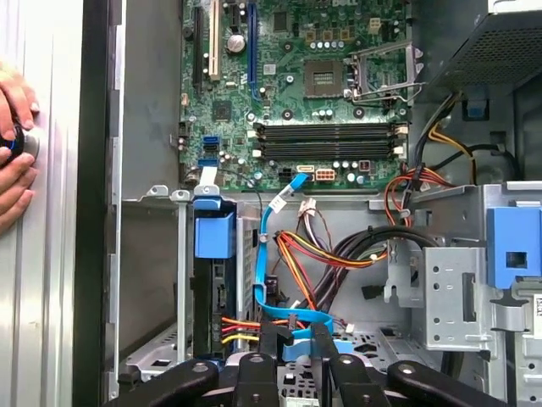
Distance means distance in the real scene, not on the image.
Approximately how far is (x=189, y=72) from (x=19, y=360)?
15.90 inches

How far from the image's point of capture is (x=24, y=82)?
407 mm

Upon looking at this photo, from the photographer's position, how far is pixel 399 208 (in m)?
0.326

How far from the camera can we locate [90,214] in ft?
0.701

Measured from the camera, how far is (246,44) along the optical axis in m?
0.368

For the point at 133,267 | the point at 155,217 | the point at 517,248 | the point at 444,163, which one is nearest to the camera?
the point at 517,248

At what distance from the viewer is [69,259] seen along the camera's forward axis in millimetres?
405

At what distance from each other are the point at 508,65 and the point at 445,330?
0.730 ft

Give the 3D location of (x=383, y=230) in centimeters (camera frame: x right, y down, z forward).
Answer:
(10.0, 2.0, 29.9)

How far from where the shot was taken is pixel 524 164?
322mm

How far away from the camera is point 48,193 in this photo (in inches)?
16.22

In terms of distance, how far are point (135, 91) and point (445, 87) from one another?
0.284 m

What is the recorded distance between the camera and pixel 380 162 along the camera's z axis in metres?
0.346

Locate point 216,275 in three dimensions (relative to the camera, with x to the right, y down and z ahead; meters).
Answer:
(-0.037, 0.045, 0.224)

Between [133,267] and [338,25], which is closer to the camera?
[133,267]

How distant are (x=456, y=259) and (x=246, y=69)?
286mm

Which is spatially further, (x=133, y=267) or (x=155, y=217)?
(x=155, y=217)

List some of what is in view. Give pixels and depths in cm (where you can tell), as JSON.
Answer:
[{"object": "disk", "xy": [212, 292], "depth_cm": 22.3}, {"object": "blue flat cable", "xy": [263, 253]}]
